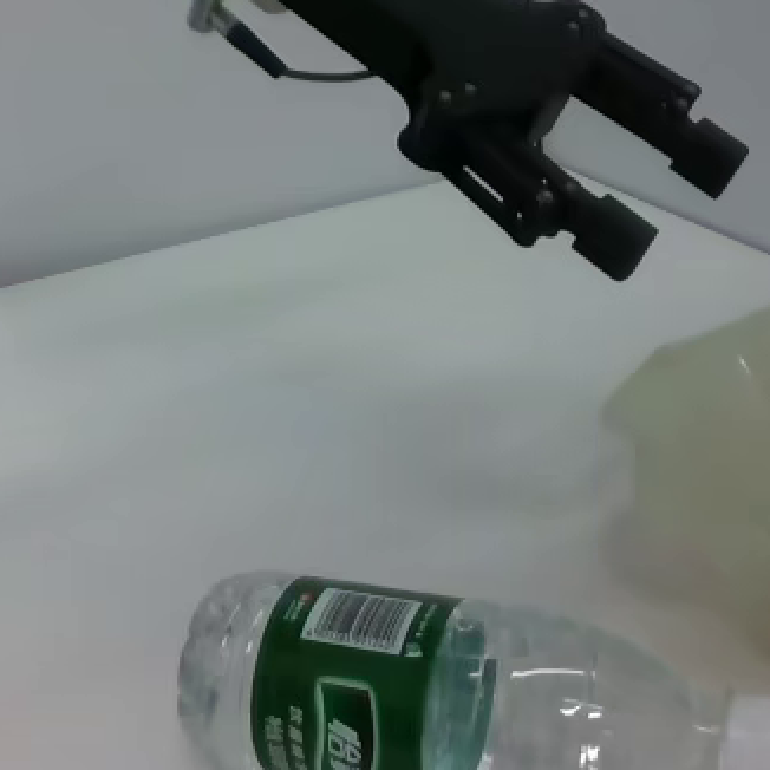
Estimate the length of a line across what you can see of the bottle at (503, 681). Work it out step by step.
True span ≈ 14.9 cm
Edge pixels: (180, 681), (681, 681)
Span in pixels = 681 - 180 = 501 px
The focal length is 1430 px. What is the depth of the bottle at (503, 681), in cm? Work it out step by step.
Depth = focal length × true span / span in pixels = 1430 × 14.9 / 501 = 42.5 cm
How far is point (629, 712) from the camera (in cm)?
39.9
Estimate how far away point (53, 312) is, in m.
0.854
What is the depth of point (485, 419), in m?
0.664
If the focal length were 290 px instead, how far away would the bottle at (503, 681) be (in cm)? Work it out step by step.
Depth = focal length × true span / span in pixels = 290 × 14.9 / 501 = 8.6 cm
